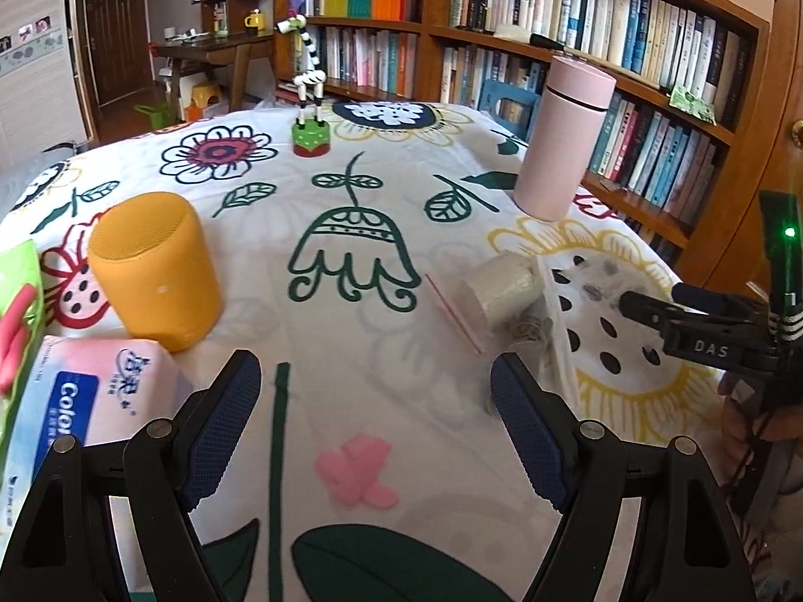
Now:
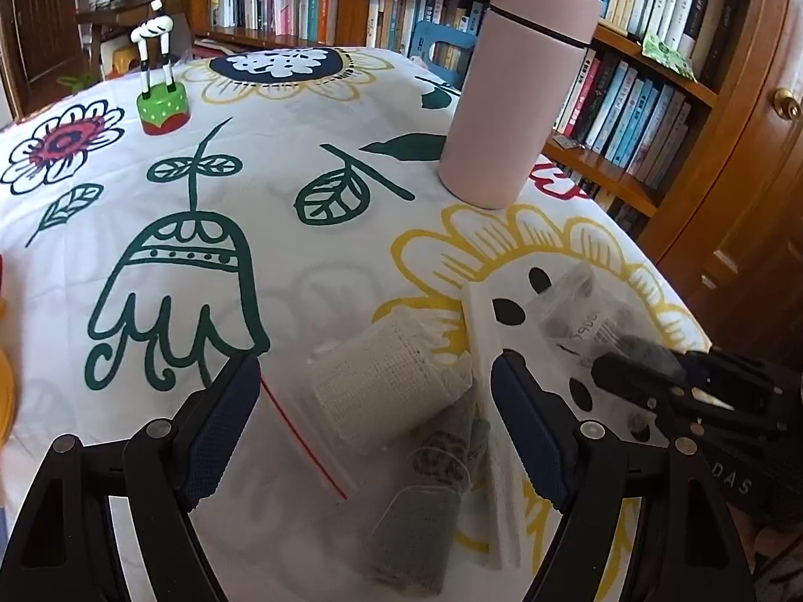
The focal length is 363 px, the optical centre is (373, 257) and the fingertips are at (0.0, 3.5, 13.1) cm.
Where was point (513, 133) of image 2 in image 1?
[562, 174]
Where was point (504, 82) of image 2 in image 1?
[555, 137]
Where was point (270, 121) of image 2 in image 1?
[393, 156]
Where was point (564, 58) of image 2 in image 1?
[591, 121]
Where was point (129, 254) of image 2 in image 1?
[313, 227]
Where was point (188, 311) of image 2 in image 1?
[365, 260]
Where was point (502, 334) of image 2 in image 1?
[557, 286]
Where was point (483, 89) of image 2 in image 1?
[541, 144]
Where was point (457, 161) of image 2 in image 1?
[524, 190]
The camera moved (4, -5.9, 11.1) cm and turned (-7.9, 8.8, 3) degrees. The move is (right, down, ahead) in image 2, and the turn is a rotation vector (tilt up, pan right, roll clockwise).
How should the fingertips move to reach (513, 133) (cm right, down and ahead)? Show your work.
Match in image 1: (562, 174)
Lens distortion: too large to triangulate
Depth ≈ 19.7 cm
Right of the camera ≈ 8.4 cm
Down from the camera ≈ -7.4 cm
Offset = (right, down, depth) - fingertips = (8.4, -7.4, 19.7) - (0.0, 3.5, 13.1) = (8.4, -10.9, 6.6) cm
Would closing now pinch that exact spot? no
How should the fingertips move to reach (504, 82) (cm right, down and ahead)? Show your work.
Match in image 1: (555, 137)
Lens distortion: too large to triangulate
Depth ≈ 17.6 cm
Right of the camera ≈ 7.3 cm
Down from the camera ≈ -9.8 cm
Offset = (right, down, depth) - fingertips = (7.3, -9.8, 17.6) - (0.0, 3.5, 13.1) = (7.3, -13.3, 4.5) cm
Would closing now pinch that exact spot? no
